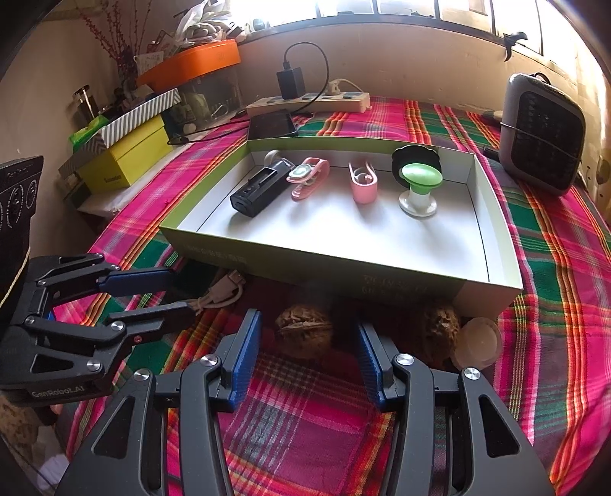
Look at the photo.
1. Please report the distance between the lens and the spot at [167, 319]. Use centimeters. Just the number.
11.3
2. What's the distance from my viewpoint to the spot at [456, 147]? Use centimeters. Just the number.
23.4
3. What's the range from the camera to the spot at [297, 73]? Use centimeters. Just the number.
36.5
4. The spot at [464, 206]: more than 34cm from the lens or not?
No
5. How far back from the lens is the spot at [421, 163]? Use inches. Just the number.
6.9
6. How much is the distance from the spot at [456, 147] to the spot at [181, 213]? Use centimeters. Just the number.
32.5
